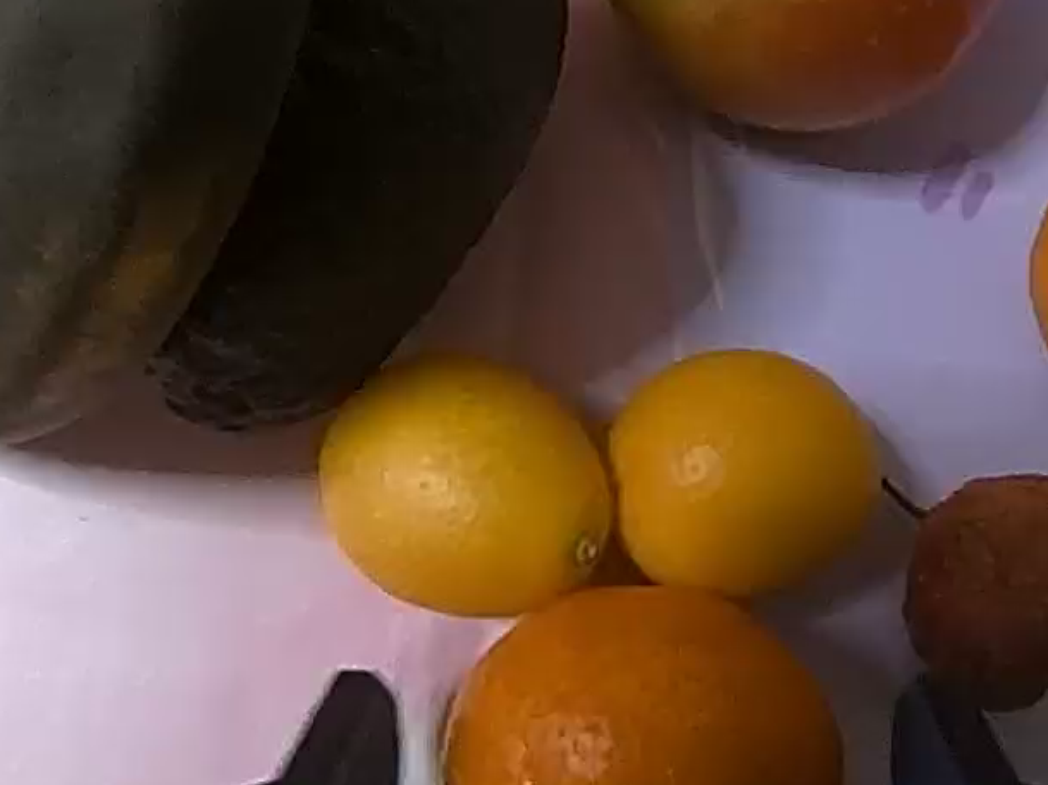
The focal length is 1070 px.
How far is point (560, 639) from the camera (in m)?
0.115
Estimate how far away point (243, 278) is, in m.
0.103
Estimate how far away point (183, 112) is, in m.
0.076
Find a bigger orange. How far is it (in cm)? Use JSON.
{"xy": [644, 751], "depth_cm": 10.7}
